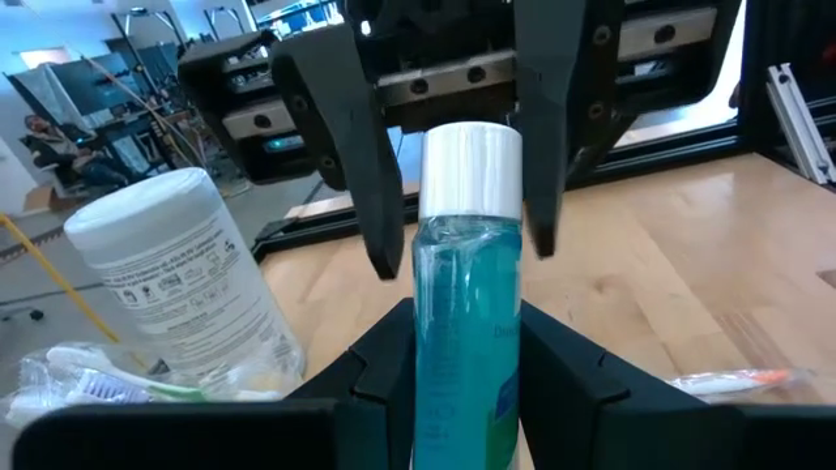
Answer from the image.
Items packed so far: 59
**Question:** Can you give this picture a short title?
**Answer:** Robot Grippers at the Workbench

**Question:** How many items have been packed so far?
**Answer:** 59 items

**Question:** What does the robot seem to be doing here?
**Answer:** Handling a small bottle with grippers

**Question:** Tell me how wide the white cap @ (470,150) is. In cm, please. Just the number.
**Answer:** 2

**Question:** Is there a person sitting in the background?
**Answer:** Yes, on the left

